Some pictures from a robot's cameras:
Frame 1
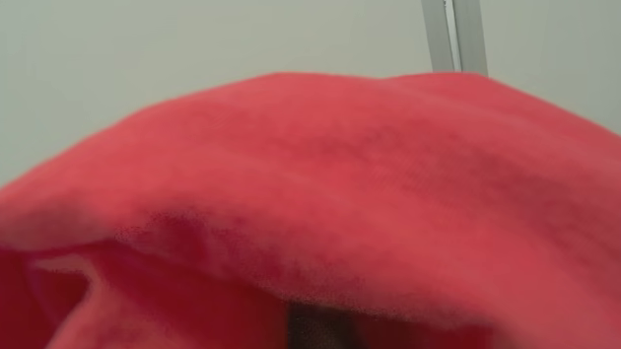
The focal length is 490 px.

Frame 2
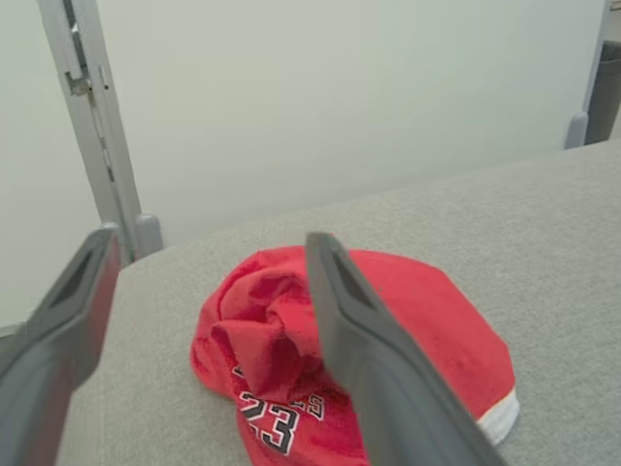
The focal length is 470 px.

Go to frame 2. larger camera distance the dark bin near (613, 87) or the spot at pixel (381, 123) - The dark bin near (613, 87)
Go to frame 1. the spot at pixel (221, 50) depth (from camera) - 79.1 cm
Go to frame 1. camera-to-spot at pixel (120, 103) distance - 80.9 cm
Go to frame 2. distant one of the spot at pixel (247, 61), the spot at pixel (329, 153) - The spot at pixel (329, 153)
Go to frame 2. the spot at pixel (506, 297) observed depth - 38.7 cm
